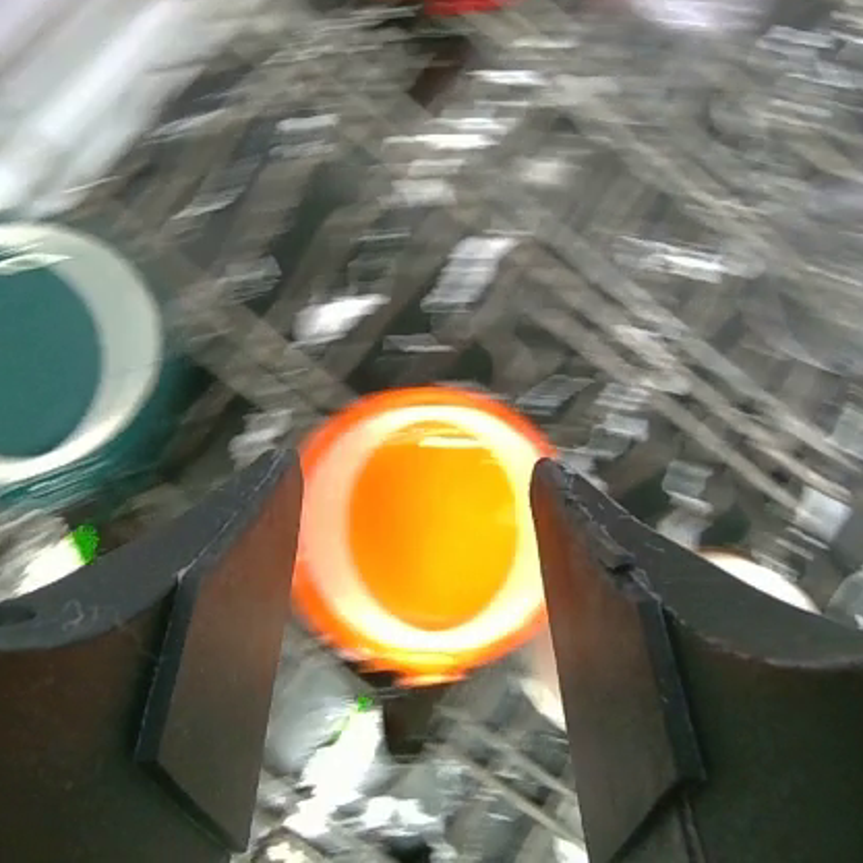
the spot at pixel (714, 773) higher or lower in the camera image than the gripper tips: lower
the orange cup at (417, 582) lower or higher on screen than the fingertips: lower
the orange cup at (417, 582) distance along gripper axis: 2 cm
